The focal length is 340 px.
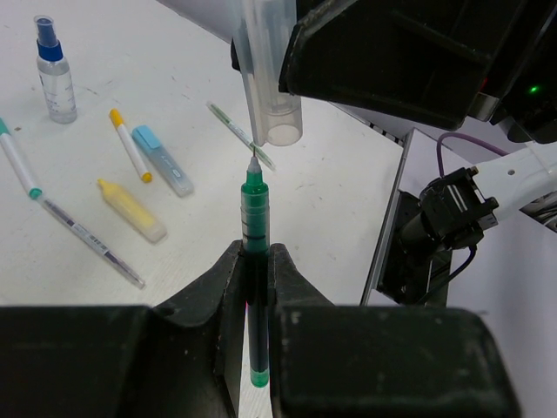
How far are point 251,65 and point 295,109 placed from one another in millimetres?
16

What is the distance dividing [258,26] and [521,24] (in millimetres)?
106

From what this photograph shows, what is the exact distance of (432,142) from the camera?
0.698 metres

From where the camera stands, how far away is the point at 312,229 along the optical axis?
48.3cm

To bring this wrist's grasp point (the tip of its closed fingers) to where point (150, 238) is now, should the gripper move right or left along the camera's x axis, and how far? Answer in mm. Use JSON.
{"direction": "left", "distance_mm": 135}

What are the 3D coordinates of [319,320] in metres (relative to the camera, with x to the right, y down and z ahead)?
(0.005, 0.011, 0.034)

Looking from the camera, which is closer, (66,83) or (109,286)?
(109,286)

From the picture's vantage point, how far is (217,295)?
87mm

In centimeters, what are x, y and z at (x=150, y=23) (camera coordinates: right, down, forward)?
(-21.7, -33.9, 60.7)

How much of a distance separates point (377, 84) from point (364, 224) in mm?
441

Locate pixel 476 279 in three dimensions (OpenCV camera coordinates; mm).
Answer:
(329, 107, 544)

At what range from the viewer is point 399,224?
20.76 inches

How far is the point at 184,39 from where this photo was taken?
2.009ft

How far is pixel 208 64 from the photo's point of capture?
59.8 centimetres

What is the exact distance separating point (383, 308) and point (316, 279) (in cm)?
41.9

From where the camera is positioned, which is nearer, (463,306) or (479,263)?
(463,306)

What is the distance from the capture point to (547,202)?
66.7 centimetres

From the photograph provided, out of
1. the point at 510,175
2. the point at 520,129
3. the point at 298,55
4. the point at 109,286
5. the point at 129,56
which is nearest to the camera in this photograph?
the point at 298,55

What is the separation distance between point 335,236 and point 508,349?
30.2 cm

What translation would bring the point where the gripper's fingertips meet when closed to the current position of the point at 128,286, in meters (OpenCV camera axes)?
(-0.148, 0.063, 0.213)

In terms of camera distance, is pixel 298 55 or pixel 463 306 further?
pixel 463 306

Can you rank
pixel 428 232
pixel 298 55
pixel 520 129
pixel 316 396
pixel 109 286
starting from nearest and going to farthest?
pixel 316 396 < pixel 298 55 < pixel 520 129 < pixel 109 286 < pixel 428 232

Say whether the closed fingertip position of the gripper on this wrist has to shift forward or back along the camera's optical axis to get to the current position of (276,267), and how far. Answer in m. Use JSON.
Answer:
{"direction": "back", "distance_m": 0.039}

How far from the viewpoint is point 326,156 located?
1.887 feet

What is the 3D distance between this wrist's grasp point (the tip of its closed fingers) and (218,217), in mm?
301

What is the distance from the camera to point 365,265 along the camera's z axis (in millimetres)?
481

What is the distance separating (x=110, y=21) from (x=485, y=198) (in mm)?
631
